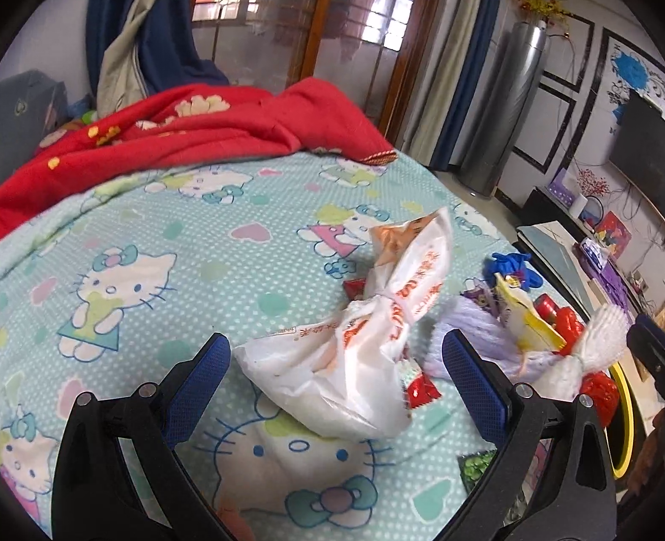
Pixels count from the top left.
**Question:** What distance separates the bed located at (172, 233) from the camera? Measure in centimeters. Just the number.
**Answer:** 20.7

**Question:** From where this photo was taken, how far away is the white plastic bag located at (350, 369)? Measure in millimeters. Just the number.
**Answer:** 110

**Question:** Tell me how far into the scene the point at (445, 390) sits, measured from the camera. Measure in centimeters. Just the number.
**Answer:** 15.7

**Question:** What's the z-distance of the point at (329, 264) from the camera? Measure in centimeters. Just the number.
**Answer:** 22.2

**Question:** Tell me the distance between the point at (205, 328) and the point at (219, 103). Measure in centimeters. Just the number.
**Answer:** 39.4

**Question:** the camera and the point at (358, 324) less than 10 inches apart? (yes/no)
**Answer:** Yes.

